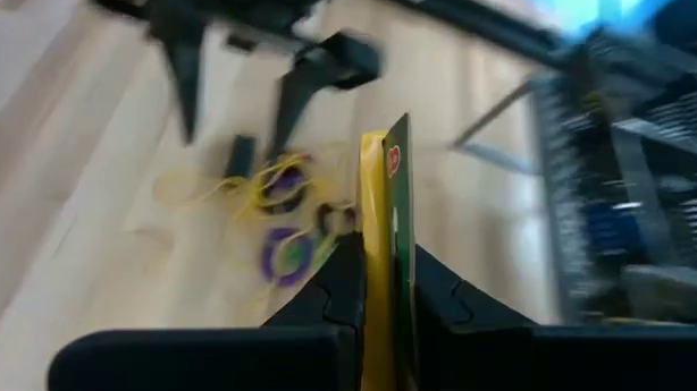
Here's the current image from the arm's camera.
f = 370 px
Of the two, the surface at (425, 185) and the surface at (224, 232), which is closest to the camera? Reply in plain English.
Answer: Comparing the surface at (425, 185) and the surface at (224, 232), the smaller distance from the camera belongs to the surface at (224, 232).
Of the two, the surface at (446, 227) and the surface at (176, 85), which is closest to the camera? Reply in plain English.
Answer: Comparing the surface at (446, 227) and the surface at (176, 85), the smaller distance from the camera belongs to the surface at (176, 85).
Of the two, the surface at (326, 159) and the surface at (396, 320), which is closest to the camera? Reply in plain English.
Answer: Comparing the surface at (326, 159) and the surface at (396, 320), the smaller distance from the camera belongs to the surface at (396, 320).
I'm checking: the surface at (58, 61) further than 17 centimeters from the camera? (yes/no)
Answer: Yes
